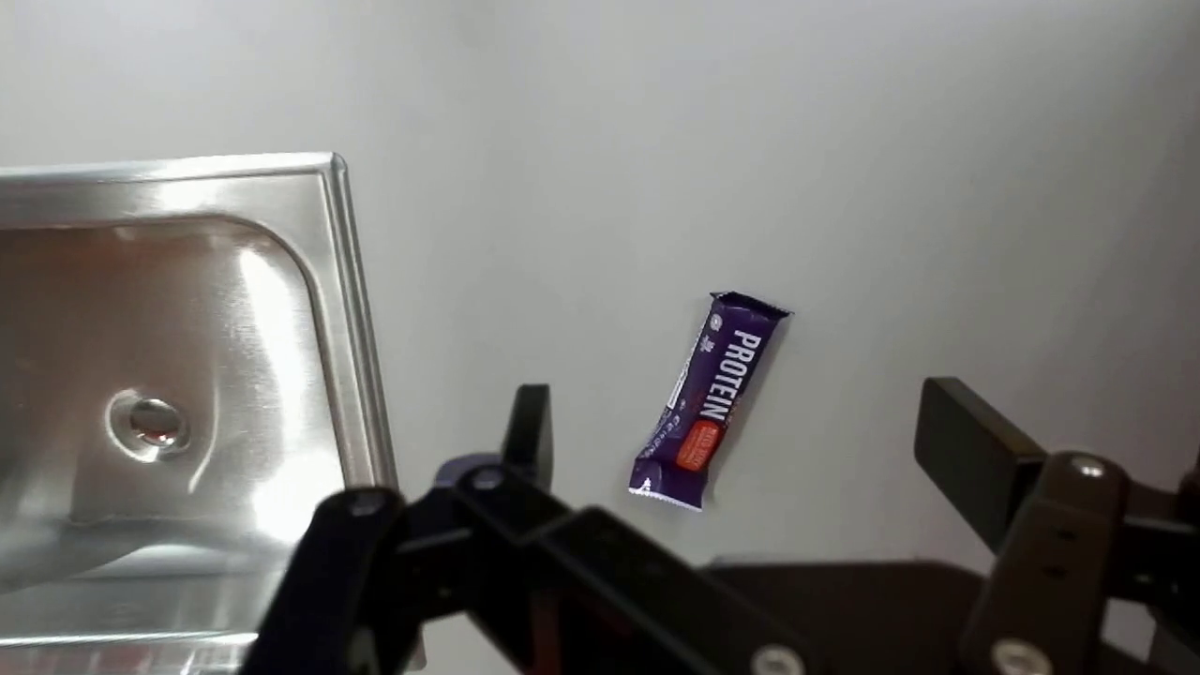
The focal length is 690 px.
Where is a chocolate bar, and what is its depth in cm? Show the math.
Position in the image: (668, 476)
Endpoints: (661, 499), (753, 298)
Apparent span = √((753 - 661)² + (499 - 298)²) = 221 px
Real span ≈ 13.5 cm
Distance from the camera = focal length × real span / apparent span = 690 × 13.5 / 221 = 42.1 cm
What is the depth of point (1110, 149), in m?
0.37
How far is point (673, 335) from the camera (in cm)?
41.3
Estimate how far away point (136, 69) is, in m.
0.37
